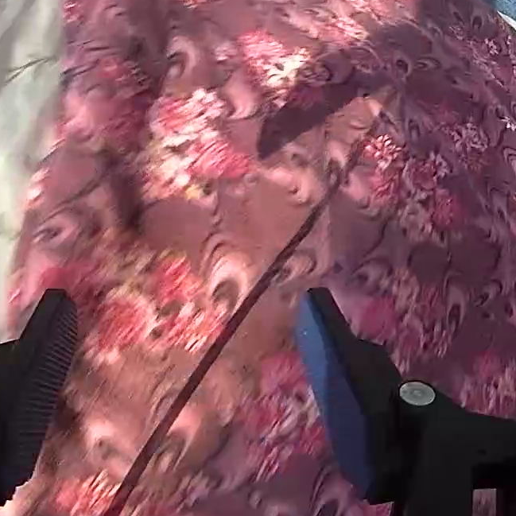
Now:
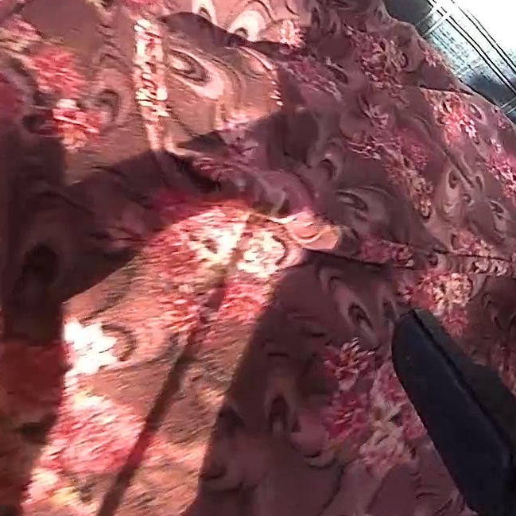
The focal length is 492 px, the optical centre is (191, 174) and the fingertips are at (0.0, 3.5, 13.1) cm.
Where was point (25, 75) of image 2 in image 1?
out of view
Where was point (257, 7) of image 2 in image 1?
out of view
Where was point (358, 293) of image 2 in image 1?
[386, 107]
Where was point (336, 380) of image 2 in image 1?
[376, 160]
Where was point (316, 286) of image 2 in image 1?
[355, 98]
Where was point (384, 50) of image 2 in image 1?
out of view
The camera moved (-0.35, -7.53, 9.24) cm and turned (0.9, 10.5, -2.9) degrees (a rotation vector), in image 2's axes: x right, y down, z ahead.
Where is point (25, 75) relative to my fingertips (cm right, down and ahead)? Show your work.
Same point in image 1: out of view, so can't triangulate
Depth by eye ≈ 14.6 cm
Right of the camera ≈ -5.2 cm
Down from the camera ≈ -3.1 cm
Offset = (right, down, depth) - fingertips = (-5.2, -3.1, 14.6) - (0.0, 3.5, 13.1) = (-5.2, -6.6, 1.5) cm
Between the fingers? no
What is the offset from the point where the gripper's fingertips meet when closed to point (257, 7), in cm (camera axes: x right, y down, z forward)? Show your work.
Same point in image 1: out of view, so can't triangulate
Depth by eye ≈ 22.2 cm
Right of the camera ≈ 3.1 cm
Down from the camera ≈ -7.9 cm
Offset = (right, down, depth) - fingertips = (3.1, -7.9, 22.2) - (0.0, 3.5, 13.1) = (3.1, -11.4, 9.1) cm
Between the fingers? no
